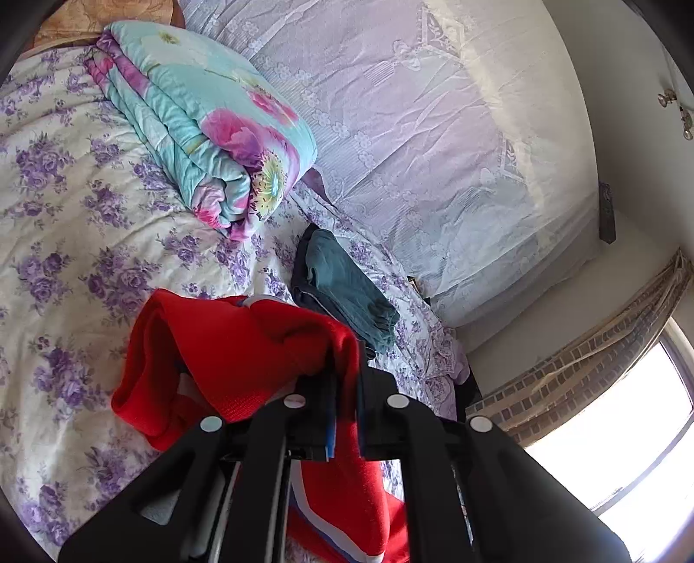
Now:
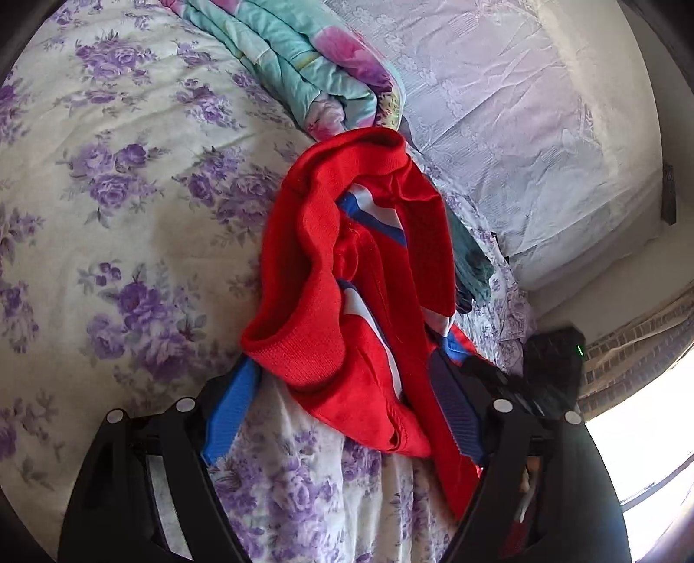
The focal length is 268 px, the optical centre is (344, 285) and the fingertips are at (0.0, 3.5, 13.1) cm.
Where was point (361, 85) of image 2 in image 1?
[237, 167]
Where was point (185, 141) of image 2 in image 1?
[86, 247]
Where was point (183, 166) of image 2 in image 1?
[85, 268]
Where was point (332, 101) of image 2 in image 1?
[214, 184]
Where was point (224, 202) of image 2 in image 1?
[111, 294]
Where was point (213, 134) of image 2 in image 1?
[108, 235]
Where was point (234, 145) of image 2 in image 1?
[122, 244]
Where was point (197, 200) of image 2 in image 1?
[93, 294]
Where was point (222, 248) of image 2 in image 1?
[107, 328]
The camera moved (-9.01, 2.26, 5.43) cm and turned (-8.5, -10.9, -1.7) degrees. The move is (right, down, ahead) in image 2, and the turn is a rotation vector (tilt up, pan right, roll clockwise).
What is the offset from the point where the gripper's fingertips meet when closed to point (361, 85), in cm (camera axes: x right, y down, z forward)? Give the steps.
Same point in image 1: (237, 167)
Lens distortion: too large to triangulate
Depth ≈ 22.2 cm
Right of the camera ≈ 1.8 cm
Down from the camera ≈ -20.9 cm
From the fingertips = (right, down, depth) - fingertips = (1.8, -20.9, 22.2) - (0.0, 3.5, 13.1) = (1.8, -24.4, 9.1) cm
If I closed now, would that point be between the fingertips? no
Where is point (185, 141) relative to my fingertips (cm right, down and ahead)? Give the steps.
Same point in image 1: (86, 247)
Lens distortion: too large to triangulate
Depth ≈ 12.1 cm
Right of the camera ≈ -9.4 cm
Down from the camera ≈ -8.5 cm
From the fingertips = (right, down, depth) - fingertips = (-9.4, -8.5, 12.1) - (0.0, 3.5, 13.1) = (-9.4, -12.0, -1.0) cm
If I closed now, would that point be between the fingertips? no
